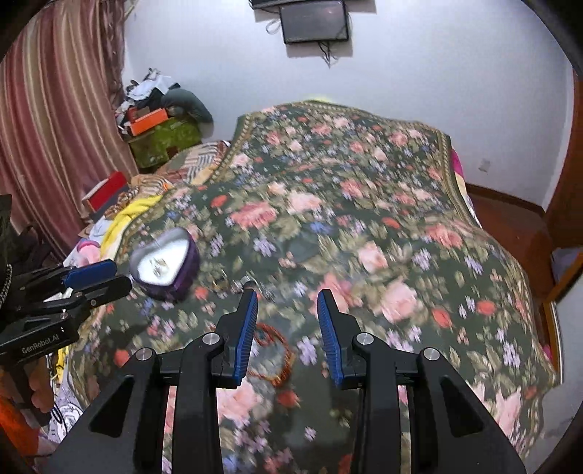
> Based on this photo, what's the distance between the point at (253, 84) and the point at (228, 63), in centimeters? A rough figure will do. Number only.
26
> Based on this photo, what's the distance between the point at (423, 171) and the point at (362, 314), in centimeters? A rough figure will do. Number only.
58
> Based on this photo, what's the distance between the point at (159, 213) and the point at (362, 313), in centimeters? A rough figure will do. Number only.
37
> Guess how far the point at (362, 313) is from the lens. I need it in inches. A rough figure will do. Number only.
8
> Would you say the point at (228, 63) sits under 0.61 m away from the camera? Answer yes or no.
No
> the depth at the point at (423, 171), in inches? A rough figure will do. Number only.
22
